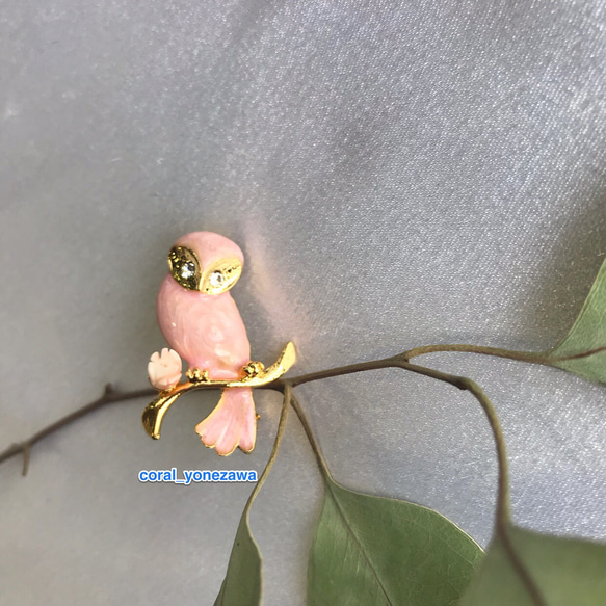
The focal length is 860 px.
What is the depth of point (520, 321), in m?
0.151
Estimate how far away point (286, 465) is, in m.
0.168
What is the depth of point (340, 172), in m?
0.156
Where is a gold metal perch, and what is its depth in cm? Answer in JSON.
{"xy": [206, 383], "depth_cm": 15.1}
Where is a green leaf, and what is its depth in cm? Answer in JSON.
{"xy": [242, 570], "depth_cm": 13.8}
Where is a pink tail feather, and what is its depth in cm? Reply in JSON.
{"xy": [231, 423], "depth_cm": 15.3}
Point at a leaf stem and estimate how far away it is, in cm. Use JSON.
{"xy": [274, 446], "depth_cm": 15.0}
